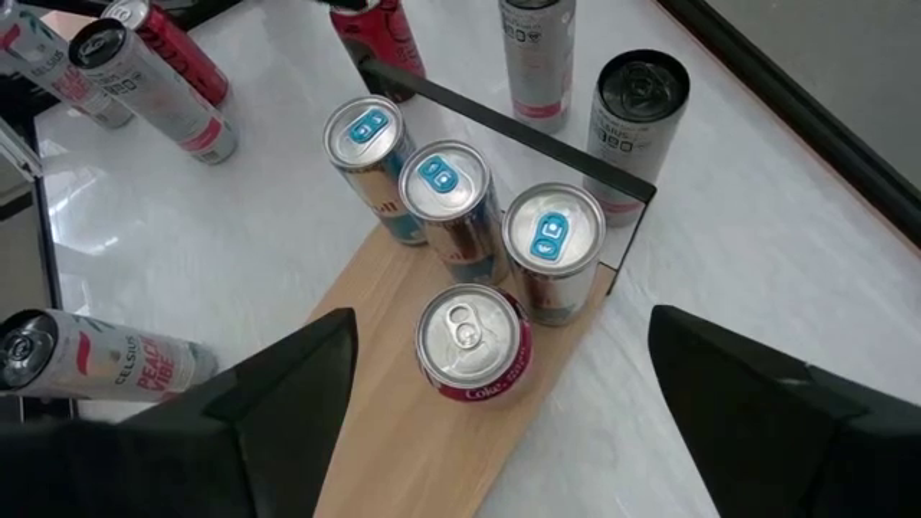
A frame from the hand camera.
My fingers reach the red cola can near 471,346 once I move 1 centimetre to the left, 7 centimetres down and 11 centimetres forward.
